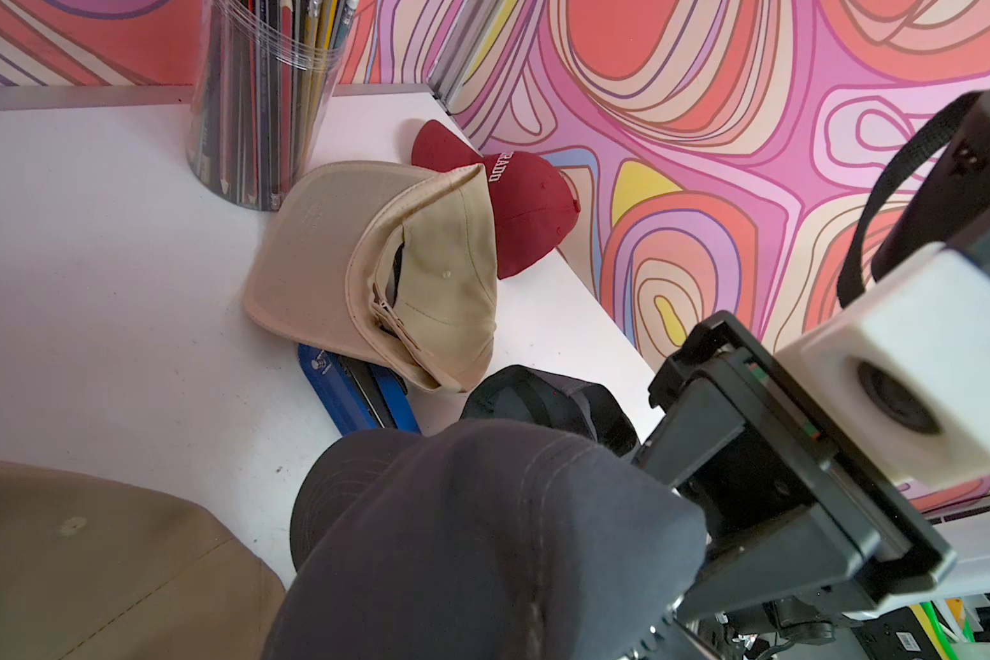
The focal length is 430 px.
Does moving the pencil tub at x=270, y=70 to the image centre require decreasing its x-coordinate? no
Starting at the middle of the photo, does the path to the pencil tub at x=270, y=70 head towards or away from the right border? away from
